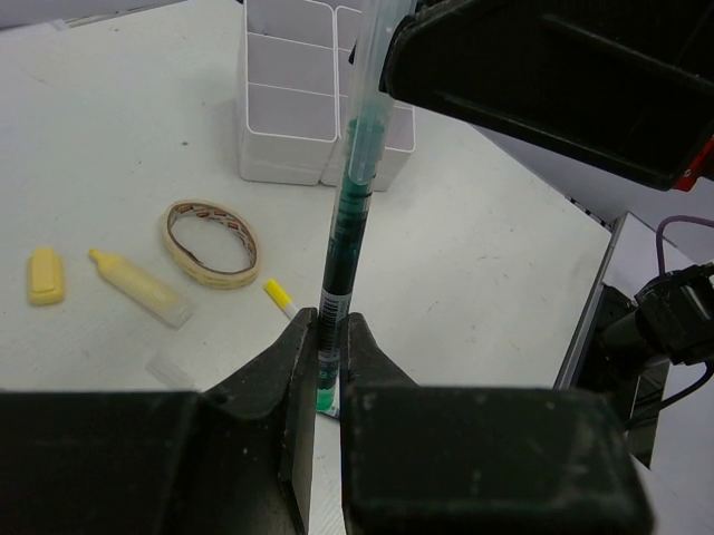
Input: Work out whether the green pen or the yellow block is the more distant one.
Output: the yellow block
Input: How far is the yellow marker at (140, 288) away from the yellow block at (45, 275)?
Output: 7.0 centimeters
Input: Compute the real length of the yellow block.
Output: 4.7 centimeters
Input: From where this photo was taken, how far away is the yellow marker?
Output: 36.9 centimeters
